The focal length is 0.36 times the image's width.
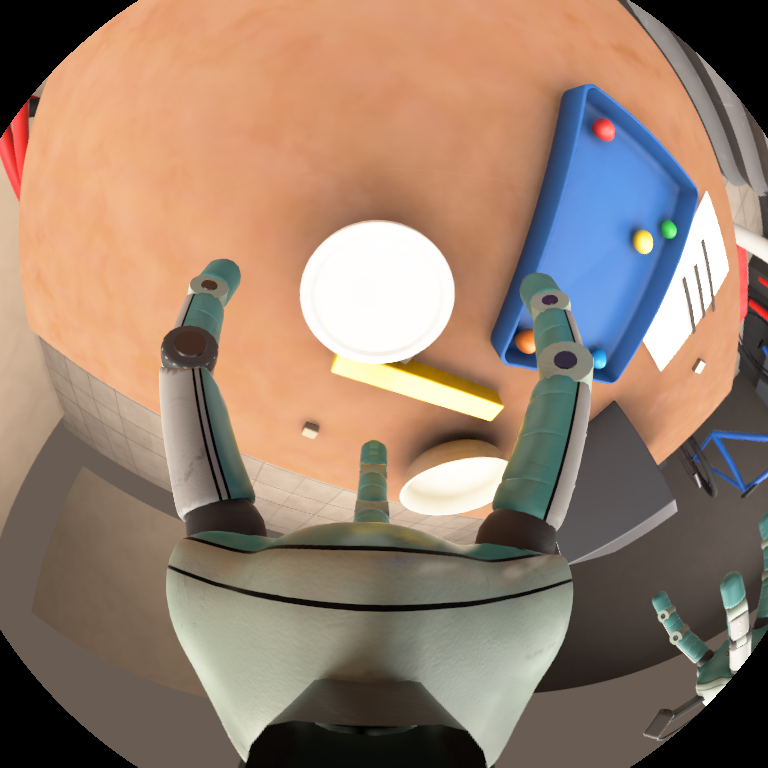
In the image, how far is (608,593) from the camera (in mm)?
1896

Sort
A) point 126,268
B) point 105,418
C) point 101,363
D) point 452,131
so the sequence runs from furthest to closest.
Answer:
point 105,418 → point 101,363 → point 126,268 → point 452,131

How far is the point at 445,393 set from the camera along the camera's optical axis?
19.8 cm

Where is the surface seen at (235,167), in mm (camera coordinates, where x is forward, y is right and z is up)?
(108, -86, 126)

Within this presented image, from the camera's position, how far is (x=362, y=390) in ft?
0.724

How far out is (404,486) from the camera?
0.241 meters

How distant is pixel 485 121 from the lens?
9.6 centimetres

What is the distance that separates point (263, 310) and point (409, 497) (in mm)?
229

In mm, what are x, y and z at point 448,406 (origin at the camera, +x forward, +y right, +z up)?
(207, 50, -17)

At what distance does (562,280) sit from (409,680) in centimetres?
21.3

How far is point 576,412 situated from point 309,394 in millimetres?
199

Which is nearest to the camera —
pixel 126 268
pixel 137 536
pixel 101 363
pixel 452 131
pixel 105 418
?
pixel 452 131

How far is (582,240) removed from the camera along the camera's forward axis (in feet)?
0.444

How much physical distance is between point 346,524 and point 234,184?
179mm

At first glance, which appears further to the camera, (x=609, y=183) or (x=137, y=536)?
(x=137, y=536)

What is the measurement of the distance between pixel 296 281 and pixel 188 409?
0.129 metres

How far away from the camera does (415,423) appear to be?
0.815 feet

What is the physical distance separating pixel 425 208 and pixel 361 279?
0.221ft

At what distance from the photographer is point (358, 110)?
94 mm

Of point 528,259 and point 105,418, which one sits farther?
point 105,418

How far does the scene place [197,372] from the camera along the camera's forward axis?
0.060 m

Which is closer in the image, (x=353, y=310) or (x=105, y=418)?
(x=353, y=310)

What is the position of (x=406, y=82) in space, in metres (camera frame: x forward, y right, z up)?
(0.082, 0.012, 0.161)
